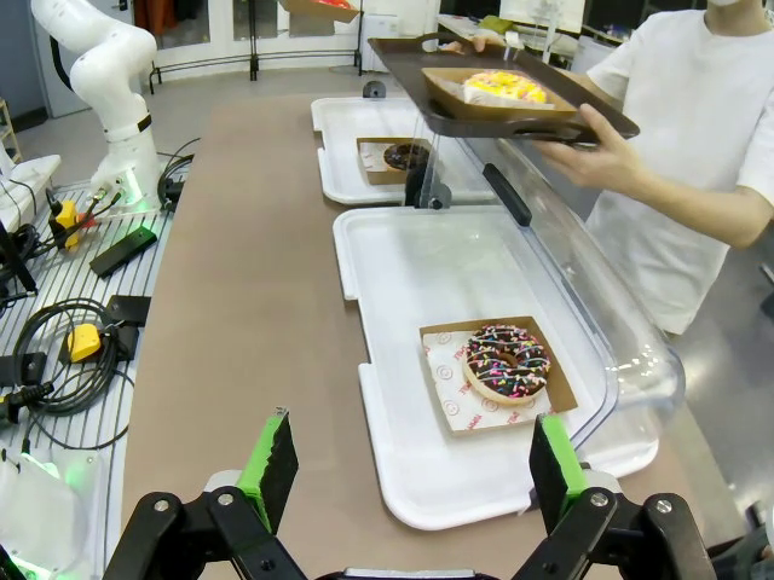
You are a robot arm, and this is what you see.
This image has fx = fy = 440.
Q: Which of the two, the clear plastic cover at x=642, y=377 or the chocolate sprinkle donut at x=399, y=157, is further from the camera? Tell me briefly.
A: The chocolate sprinkle donut is further.
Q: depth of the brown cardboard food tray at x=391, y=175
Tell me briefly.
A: About 72 cm.
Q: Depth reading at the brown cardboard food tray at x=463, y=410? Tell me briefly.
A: Roughly 43 cm.
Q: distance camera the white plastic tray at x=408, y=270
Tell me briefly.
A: Maybe 58 cm.
